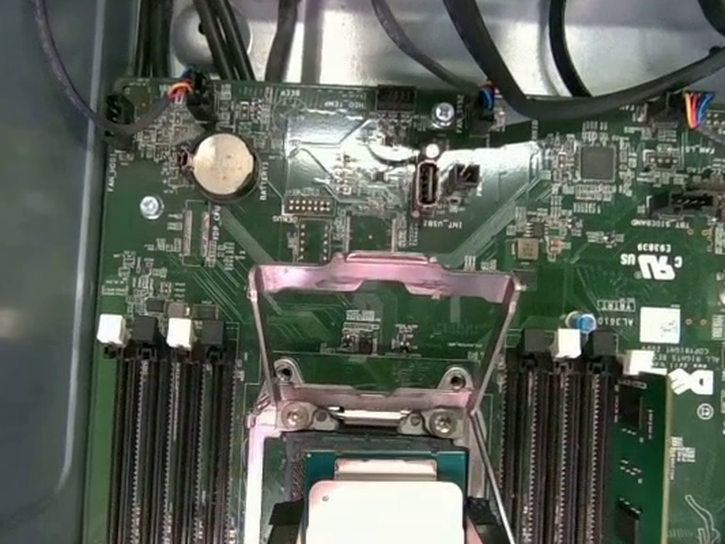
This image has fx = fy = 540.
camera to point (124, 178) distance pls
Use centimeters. 17.8 cm
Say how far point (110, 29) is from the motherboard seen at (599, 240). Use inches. 7.0 in
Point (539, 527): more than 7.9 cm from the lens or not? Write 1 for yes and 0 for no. 1
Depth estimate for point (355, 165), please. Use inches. 7.1 in
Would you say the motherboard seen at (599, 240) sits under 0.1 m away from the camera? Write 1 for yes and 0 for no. 0
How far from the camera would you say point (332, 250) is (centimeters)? 17.7 cm
